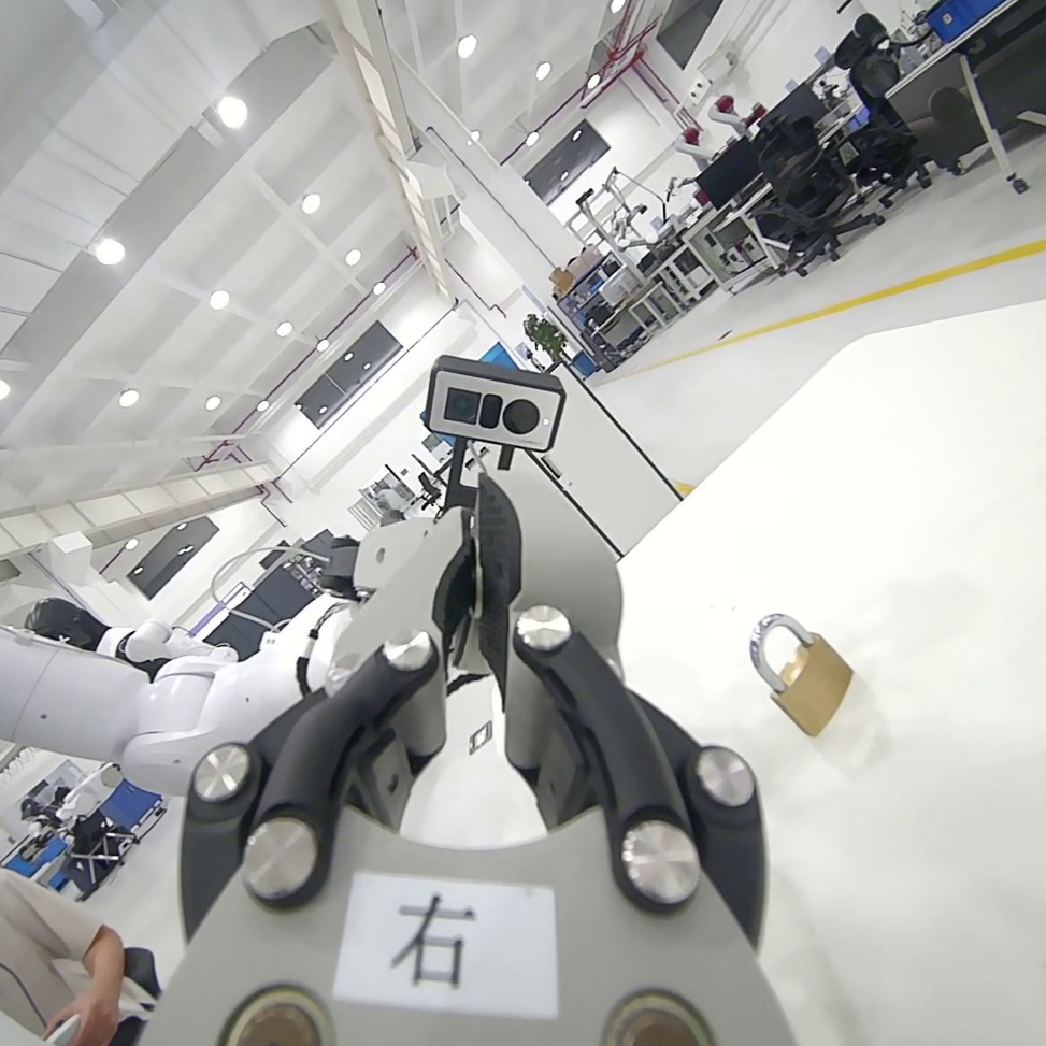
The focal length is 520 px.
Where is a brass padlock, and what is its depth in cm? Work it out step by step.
Location: (806, 675)
Endpoints: (771, 695), (826, 641)
Size in pixels = sqrt((826 - 771)^2 + (695 - 641)^2) = 77 px
Actual size: about 4.1 cm
Depth = focal length * actual size / size in pixels = 520 * 4.1 / 77 = 27.7 cm
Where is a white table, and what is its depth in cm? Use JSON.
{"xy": [968, 483], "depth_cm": 29.8}
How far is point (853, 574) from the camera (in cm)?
32.0
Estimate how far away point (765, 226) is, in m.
4.057
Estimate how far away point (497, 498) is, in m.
0.112
